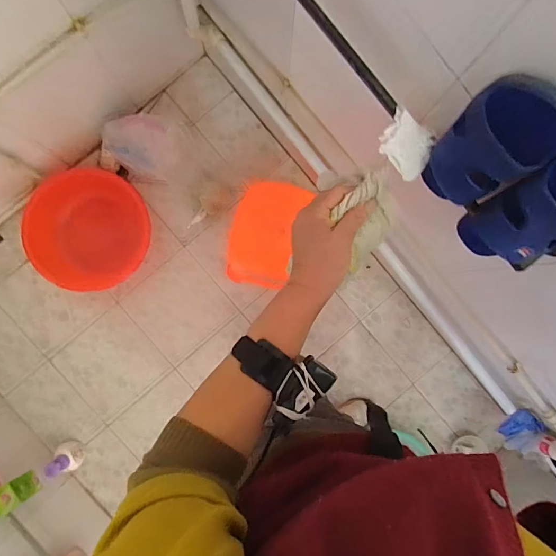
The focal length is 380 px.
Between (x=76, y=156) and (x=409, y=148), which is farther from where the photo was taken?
(x=76, y=156)

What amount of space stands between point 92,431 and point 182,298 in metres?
0.506

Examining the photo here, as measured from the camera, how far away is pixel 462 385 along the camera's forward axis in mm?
1244

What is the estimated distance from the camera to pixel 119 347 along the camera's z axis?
1.268 metres

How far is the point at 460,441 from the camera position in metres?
1.251

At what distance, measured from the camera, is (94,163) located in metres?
1.267

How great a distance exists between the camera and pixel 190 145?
116.2 cm

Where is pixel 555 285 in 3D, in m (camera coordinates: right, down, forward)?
(0.655, 0.020, 0.875)

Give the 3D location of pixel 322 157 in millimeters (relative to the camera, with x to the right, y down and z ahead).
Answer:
(121, -319, 1042)

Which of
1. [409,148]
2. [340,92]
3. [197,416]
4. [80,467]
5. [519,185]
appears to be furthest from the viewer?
[80,467]

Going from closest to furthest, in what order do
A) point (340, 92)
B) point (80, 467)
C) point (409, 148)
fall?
point (409, 148) → point (340, 92) → point (80, 467)

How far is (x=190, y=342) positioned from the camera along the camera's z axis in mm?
1272

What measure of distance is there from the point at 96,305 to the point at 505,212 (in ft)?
3.904

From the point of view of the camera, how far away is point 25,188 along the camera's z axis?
1.201 metres

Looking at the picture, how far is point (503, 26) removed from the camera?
40.0cm

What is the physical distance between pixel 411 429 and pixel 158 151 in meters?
1.169

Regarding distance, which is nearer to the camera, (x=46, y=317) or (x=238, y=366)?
(x=238, y=366)

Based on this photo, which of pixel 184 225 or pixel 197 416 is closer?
pixel 197 416

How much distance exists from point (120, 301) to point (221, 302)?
0.326m

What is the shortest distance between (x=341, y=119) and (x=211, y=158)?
552 mm

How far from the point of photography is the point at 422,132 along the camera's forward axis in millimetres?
532

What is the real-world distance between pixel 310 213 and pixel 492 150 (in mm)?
243

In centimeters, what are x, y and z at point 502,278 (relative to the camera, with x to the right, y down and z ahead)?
(63.0, 0.5, 104.8)
